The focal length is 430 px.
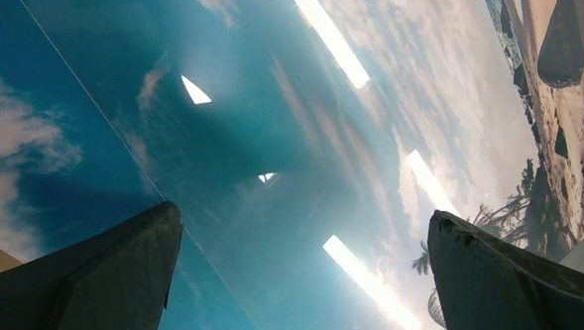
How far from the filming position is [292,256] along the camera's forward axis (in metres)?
0.182

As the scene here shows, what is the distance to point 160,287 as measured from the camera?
0.136 m

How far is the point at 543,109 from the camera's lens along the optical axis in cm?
20.8

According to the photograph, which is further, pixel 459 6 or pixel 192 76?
pixel 459 6

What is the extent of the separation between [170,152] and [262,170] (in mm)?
34

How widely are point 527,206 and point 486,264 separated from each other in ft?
0.520

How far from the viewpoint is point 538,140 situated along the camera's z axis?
215mm

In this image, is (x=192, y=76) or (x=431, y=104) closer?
(x=192, y=76)

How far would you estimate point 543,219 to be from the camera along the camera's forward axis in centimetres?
24.2

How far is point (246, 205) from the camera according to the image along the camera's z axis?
0.540 feet

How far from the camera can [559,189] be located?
23.8cm

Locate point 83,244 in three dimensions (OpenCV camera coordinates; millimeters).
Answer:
(-50, 19, 105)

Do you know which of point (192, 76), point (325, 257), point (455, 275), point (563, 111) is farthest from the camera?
point (563, 111)

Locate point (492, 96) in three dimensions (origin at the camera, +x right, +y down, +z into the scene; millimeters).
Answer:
(92, -31, 192)

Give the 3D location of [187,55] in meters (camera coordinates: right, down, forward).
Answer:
(-0.033, -0.034, 0.136)

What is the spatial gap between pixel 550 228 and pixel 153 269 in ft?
0.752

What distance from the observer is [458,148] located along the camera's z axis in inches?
7.69

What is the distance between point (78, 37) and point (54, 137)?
0.101 ft

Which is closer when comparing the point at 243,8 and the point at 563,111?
the point at 243,8

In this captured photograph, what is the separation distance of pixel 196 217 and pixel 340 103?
69 millimetres

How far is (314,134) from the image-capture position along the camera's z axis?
16.4cm

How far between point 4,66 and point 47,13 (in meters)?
0.019

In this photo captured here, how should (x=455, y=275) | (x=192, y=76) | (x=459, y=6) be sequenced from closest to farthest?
(x=455, y=275)
(x=192, y=76)
(x=459, y=6)
